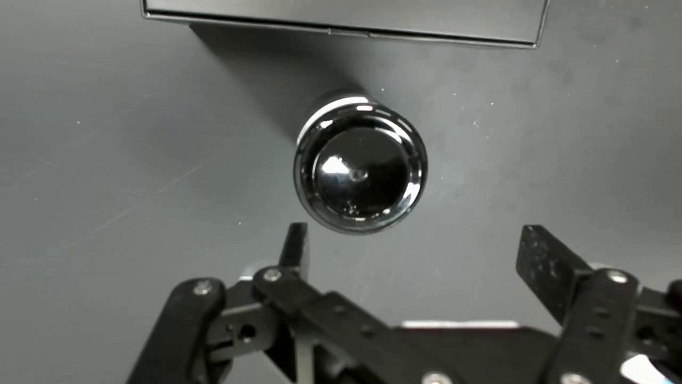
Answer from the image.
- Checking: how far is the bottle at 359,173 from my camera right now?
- About 17.7 centimetres
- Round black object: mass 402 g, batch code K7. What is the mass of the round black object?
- 402 g
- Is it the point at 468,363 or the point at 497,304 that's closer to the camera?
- The point at 468,363
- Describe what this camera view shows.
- The view looks down on a dark grey surface with a round, glossy black object near the middle. A dark, flat-topped, box-like object is partly visible at the top edge. The black fingers of a gripper reach in from the bottom.
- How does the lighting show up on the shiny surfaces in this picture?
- It makes bright white reflections on the glossy black surfaces.
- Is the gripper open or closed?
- The gripper is open, with a wide gap between its two fingers.
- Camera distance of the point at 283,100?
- About 27.9 centimetres
